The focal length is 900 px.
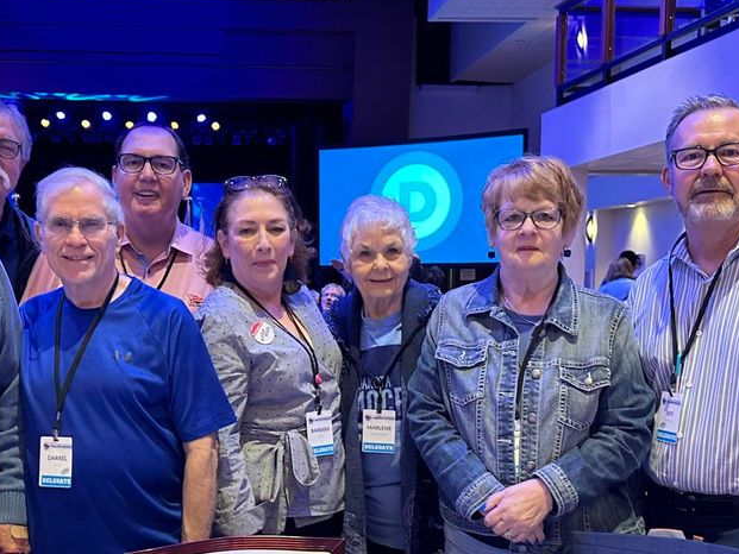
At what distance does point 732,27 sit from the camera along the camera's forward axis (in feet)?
22.8

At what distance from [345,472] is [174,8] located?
8.25m

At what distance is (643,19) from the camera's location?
323 inches

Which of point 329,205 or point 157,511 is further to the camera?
point 329,205

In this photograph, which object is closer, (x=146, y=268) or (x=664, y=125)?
(x=146, y=268)

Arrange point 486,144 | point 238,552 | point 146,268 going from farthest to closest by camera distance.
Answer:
point 486,144
point 146,268
point 238,552

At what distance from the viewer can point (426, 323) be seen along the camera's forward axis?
2.67m

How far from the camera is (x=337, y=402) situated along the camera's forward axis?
2.55m

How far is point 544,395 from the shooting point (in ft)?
7.12

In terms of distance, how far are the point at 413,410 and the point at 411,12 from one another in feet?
26.6

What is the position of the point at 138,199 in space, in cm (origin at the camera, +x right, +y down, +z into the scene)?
(-77, -26, 300)

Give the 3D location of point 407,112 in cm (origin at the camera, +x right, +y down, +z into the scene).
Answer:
(38, -173, 995)

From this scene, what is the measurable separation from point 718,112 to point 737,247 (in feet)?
1.06

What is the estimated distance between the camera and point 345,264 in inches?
108

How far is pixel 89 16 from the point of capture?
964 centimetres

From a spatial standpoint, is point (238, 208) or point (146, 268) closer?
point (238, 208)

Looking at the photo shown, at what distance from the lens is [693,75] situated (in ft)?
24.2

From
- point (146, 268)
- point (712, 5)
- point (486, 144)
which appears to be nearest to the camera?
point (146, 268)

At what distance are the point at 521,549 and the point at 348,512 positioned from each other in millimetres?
581

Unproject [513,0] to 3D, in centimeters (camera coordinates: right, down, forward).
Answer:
(145, -282, 986)

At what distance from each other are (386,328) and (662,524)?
93cm

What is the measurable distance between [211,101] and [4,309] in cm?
812

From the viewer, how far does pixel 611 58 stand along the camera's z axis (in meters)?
8.57
